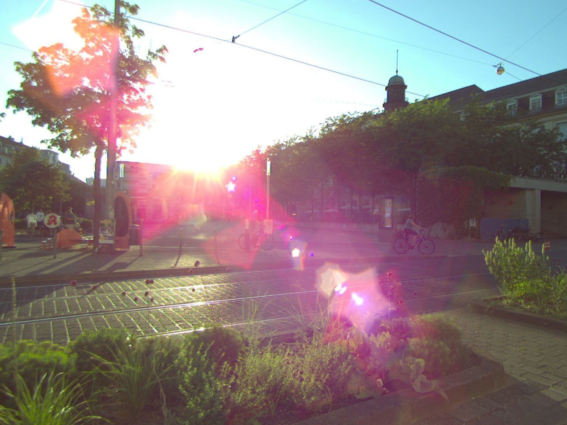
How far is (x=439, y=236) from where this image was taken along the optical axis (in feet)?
92.0

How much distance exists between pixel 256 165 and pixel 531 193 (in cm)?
3243

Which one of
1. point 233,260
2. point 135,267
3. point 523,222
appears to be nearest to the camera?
point 135,267

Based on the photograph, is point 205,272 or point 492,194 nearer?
point 205,272

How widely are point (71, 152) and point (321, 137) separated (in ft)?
100

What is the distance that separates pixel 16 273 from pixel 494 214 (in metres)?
35.2

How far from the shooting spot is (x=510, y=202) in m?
32.7

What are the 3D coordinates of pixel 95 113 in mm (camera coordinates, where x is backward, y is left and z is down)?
(-14290, 7135, -3612)

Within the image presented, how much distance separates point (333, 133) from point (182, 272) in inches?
1395

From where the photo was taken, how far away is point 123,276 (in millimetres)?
8986

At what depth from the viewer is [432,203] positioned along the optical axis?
29080 mm

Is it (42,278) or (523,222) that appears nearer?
(42,278)

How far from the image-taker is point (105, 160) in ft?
45.3

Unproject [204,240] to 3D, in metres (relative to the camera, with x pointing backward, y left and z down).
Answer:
(-21.43, 4.48, 1.55)

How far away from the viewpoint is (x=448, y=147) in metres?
32.3

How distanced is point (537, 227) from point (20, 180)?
1615 inches

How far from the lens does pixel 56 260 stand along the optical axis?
37.5ft

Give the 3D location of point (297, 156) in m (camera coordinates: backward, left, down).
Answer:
(-46.40, -1.62, -6.46)

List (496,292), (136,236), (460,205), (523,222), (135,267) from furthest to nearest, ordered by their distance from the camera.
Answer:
(523,222), (460,205), (136,236), (135,267), (496,292)

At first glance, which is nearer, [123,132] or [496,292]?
[496,292]

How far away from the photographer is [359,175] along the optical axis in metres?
36.2

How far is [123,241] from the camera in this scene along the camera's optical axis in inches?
621

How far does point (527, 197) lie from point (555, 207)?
9.57m
